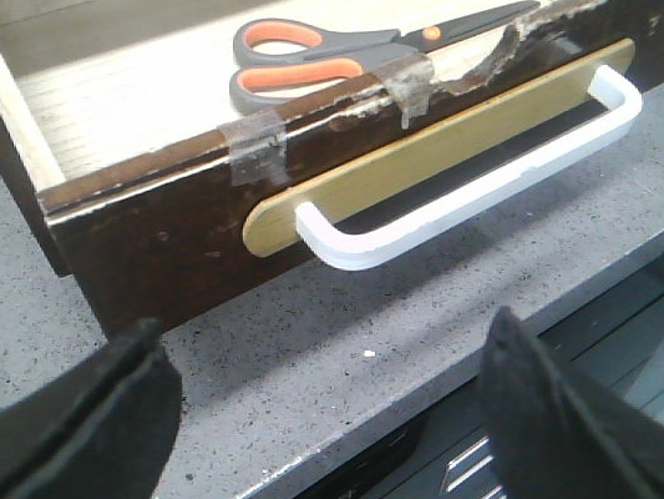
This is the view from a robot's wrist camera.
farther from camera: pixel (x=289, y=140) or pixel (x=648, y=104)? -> Pixel (x=648, y=104)
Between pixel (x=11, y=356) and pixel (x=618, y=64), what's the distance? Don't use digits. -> Thirty-five centimetres
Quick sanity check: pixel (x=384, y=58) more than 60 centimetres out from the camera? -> Nope
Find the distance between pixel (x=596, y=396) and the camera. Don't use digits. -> Nine centimetres
